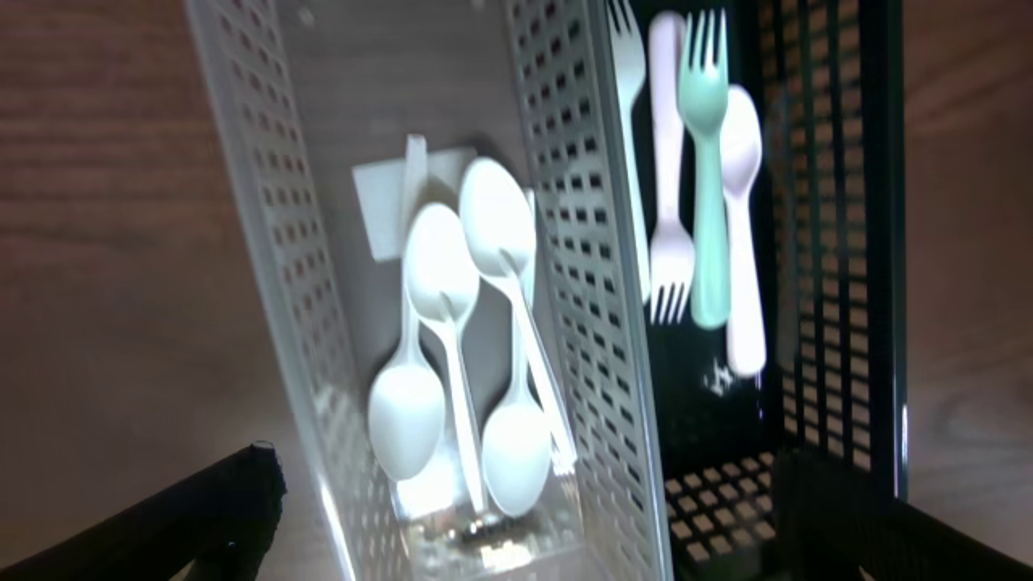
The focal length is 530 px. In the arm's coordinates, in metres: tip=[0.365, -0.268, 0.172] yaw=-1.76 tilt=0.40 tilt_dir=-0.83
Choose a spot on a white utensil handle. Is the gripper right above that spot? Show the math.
White utensil handle: pixel (748, 347)
Going straight down, the gripper lands at: (434, 313)
Error right in the image ≈ 0.176 m
Error up in the image ≈ -0.025 m
Image right, in the arm's axes = (cos(yaw), sin(yaw)) = (cos(-1.76), sin(-1.76)) = (-0.188, -0.982)
Image up, in the arm's axes = (-sin(yaw), cos(yaw)) = (0.982, -0.188)
Move = error right × image right + error up × image up = 0.176 × (-0.188, -0.982) + (-0.025) × (0.982, -0.188) = (-0.058, -0.168) m
Goal = tip + move = (0.365, -0.268) + (-0.058, -0.168) = (0.307, -0.436) m
Length of the move = √((-0.058)² + (-0.168)²) = 0.178 m
Lined up (within 0.02 m)? 0.178 ≥ 0.02, so no
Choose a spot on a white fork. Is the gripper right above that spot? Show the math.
White fork: pixel (625, 39)
Going straight down, the gripper lands at: (434, 313)
Error right in the image ≈ 0.088 m
Error up in the image ≈ 0.130 m
Image right, in the arm's axes = (cos(yaw), sin(yaw)) = (cos(-1.76), sin(-1.76)) = (-0.188, -0.982)
Image up, in the arm's axes = (-sin(yaw), cos(yaw)) = (0.982, -0.188)
Move = error right × image right + error up × image up = 0.088 × (-0.188, -0.982) + 0.130 × (0.982, -0.188) = (0.111, -0.111) m
Goal = tip + move = (0.365, -0.268) + (0.111, -0.111) = (0.476, -0.379) m
Length of the move = √(0.111² + (-0.111)²) = 0.157 m
Lined up (within 0.02 m)? 0.157 ≥ 0.02, so no
